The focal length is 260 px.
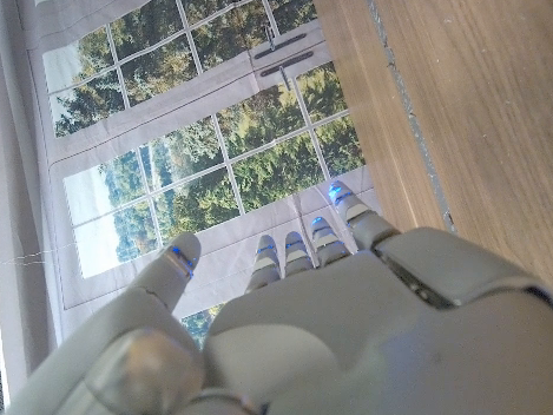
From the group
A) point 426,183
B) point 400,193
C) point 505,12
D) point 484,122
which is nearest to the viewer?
point 505,12

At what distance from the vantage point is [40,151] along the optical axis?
0.686 m

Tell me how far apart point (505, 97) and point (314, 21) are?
0.552m

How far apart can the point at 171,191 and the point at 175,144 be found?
0.102m

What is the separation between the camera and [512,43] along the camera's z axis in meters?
0.144

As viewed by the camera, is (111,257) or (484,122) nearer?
(484,122)

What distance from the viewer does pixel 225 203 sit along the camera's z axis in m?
0.586

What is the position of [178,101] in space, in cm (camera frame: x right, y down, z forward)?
(-23.0, -22.9, 64.1)

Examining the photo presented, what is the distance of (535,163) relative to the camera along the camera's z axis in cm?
14.9

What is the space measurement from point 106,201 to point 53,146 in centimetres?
20.4

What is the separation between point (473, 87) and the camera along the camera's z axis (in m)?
0.182

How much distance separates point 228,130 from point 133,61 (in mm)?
307

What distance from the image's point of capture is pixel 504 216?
0.187 metres

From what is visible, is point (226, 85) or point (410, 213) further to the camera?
point (226, 85)

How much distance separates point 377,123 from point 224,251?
0.377 meters

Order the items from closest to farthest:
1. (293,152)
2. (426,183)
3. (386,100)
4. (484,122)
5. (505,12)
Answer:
(505,12)
(484,122)
(426,183)
(386,100)
(293,152)

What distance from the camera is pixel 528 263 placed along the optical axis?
0.573 ft

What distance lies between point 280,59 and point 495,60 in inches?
20.36

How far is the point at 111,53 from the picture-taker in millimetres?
695

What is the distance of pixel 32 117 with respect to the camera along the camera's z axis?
2.311 ft

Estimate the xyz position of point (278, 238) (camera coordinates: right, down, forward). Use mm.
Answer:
(6, 61, 555)

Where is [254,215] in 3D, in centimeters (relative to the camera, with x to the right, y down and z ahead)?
(-4.7, 1.5, 57.1)

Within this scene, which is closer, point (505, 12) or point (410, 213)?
point (505, 12)
